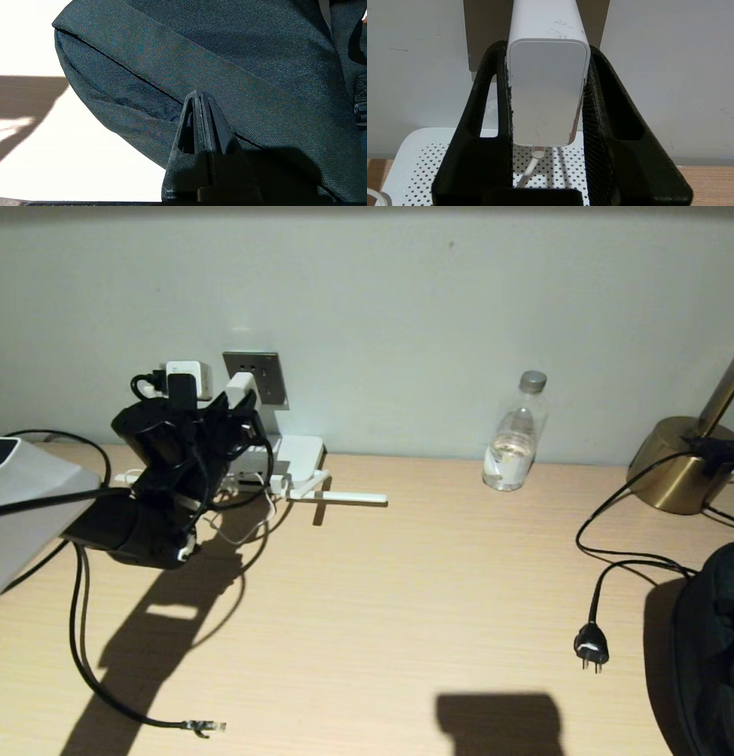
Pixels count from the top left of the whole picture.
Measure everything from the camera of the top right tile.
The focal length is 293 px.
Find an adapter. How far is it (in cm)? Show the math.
Pixel: (546, 77)
Endpoints: (507, 65), (587, 69)
Size in pixels = √((587 - 507)² + (69 - 65)²) = 80 px
Physical size ≈ 2.9 cm
Depth = focal length × physical size / size in pixels = 293 × 2.9 / 80 = 10.6 cm
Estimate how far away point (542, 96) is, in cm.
11.5
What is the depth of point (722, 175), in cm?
25.3
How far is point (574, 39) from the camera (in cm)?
10.0
